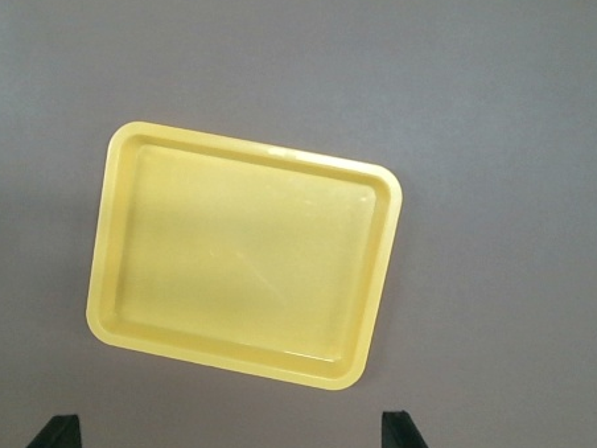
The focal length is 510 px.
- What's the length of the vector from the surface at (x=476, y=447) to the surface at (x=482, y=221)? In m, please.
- 0.275 m
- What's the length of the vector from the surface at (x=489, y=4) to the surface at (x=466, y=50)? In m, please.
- 0.053 m
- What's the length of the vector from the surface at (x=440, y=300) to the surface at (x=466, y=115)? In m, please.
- 0.212 m
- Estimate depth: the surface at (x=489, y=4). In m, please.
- 0.568 m
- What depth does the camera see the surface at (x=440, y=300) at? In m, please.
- 0.604 m
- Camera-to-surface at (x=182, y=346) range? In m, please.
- 0.594 m
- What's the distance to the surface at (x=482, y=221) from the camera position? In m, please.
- 0.593 m
